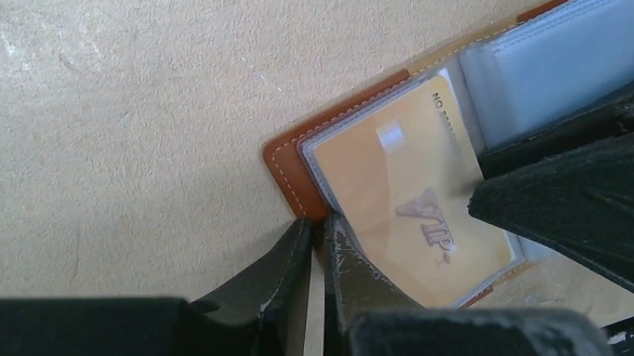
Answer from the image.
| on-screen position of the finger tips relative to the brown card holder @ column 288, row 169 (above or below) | Below |
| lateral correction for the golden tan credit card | Right |
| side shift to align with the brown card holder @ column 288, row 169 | Left 0.4 inches |
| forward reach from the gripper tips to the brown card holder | 0.5 inches |
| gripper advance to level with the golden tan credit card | 0.6 inches |
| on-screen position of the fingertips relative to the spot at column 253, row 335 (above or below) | Above |
